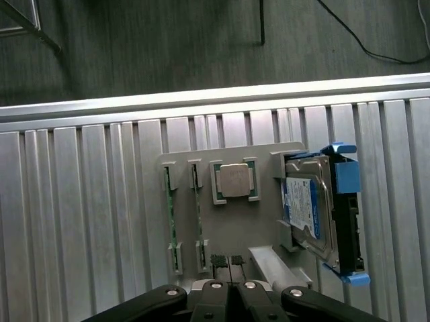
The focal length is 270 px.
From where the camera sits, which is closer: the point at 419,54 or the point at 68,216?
the point at 68,216

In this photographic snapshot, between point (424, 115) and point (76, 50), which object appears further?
point (76, 50)

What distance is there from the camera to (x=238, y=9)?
1.261m

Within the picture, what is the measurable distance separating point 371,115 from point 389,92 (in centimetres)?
4.4

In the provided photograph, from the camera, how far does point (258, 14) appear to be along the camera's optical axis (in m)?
1.264

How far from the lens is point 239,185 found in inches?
13.96

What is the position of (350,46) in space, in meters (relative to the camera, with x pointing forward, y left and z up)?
(1.281, -0.665, 0.576)

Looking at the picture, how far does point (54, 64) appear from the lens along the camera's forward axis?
1.202m

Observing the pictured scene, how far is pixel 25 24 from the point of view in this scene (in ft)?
3.247

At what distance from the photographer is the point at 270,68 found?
1254mm

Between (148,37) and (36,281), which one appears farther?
(148,37)

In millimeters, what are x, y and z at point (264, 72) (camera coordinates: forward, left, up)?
(1251, -240, 434)

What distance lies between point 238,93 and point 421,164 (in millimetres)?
291

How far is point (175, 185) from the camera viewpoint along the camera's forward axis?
0.357m

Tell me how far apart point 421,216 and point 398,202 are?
42mm

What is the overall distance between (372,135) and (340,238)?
0.761 ft

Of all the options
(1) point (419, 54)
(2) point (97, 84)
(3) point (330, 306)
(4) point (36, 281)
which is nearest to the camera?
(3) point (330, 306)

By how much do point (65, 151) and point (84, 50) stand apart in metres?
1.059

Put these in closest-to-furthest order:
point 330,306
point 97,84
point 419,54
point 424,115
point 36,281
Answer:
point 330,306, point 36,281, point 424,115, point 97,84, point 419,54

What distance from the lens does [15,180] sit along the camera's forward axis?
14.40 inches

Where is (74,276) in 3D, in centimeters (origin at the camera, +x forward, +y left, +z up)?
(36.6, 19.6, -15.7)

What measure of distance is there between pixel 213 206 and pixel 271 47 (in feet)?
3.666

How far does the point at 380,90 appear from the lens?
39.1 cm
